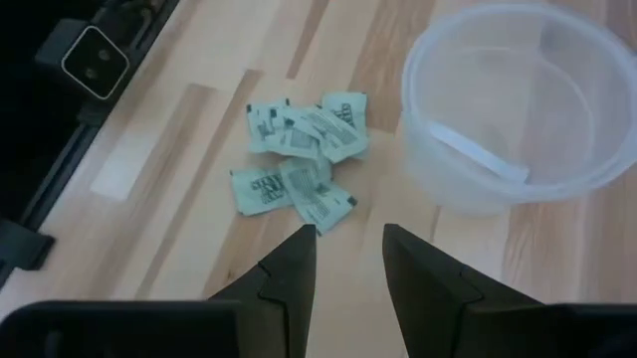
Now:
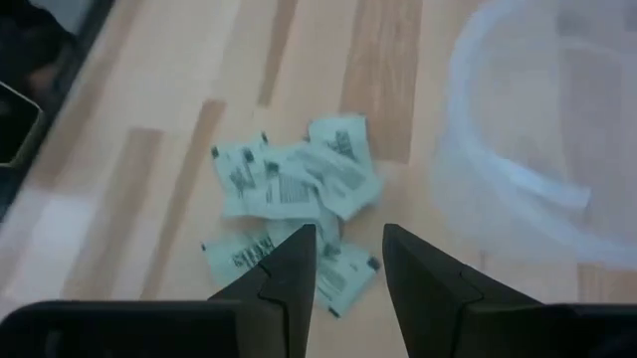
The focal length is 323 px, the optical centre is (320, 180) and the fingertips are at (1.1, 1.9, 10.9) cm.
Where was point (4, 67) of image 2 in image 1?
[106, 25]
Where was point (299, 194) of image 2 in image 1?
[305, 142]
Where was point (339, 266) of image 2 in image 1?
[327, 199]
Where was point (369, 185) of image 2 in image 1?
[359, 143]
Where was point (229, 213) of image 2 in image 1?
[253, 150]
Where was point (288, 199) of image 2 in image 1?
[296, 144]
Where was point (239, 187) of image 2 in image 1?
[262, 134]
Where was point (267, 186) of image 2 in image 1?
[282, 134]
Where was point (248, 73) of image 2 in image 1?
[282, 52]
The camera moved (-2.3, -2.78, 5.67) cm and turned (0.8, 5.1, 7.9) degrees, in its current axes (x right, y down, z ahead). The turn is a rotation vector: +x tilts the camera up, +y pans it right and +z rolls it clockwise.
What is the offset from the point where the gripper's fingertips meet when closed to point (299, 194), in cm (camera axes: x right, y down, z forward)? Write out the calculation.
In image 1: (305, 142)
Lens distortion: small
Corrected for the turn = (305, 142) rotated by (-0.8, -5.1, -7.9) degrees = (271, 151)
Parallax in y = 151 - 194 = -43 px
Pixels from centre = 151 - 180 = -29 px
Depth = (focal length * move down - pixels from centre * move ahead) / parallax = (323 * (-2.78) - (-29) * 5.67) / (-43) = (-897.94 - (-164.43)) / (-43) = -733.51 / (-43) = 17.1 cm
Right of the camera = (x - centre x) * depth / focal length = (299 - 320) * 17.1 / 323 = -1.1 cm
Down from the camera = (y - centre y) * depth / focal length = (194 - 180) * 17.1 / 323 = 0.7 cm
From the fingertips = (right, down, depth) - fingertips = (-1.1, 0.7, 17.1) - (1.1, 1.9, 10.9) = (-2.2, -1.2, 6.2) cm
Between the fingers? no
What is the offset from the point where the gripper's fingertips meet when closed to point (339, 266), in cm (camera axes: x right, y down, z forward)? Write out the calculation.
In image 1: (327, 199)
Lens distortion: small
Corrected for the turn = (327, 199) rotated by (-0.8, -5.1, -7.9) degrees = (301, 204)
Parallax in y = 204 - 266 = -62 px
Pixels from centre = 204 - 180 = 24 px
Depth = (focal length * move down - pixels from centre * move ahead) / parallax = (323 * (-2.78) - 24 * 5.67) / (-62) = (-897.94 - 136.08) / (-62) = -1034.02 / (-62) = 16.7 cm
Right of the camera = (x - centre x) * depth / focal length = (339 - 320) * 16.7 / 323 = 1.0 cm
Down from the camera = (y - centre y) * depth / focal length = (266 - 180) * 16.7 / 323 = 4.4 cm
From the fingertips = (right, down, depth) - fingertips = (1.0, 4.4, 16.7) - (1.1, 1.9, 10.9) = (-0.1, 2.5, 5.8) cm
Between the fingers? no
